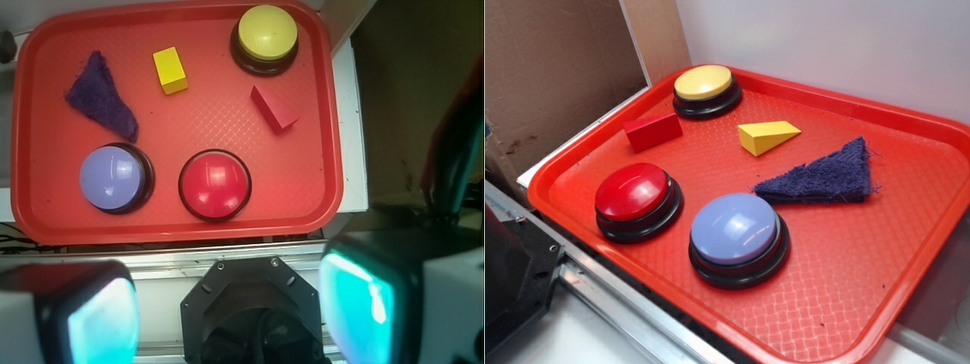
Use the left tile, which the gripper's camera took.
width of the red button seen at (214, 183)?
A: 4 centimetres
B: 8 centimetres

B

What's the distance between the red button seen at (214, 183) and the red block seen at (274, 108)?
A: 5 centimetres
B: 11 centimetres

B

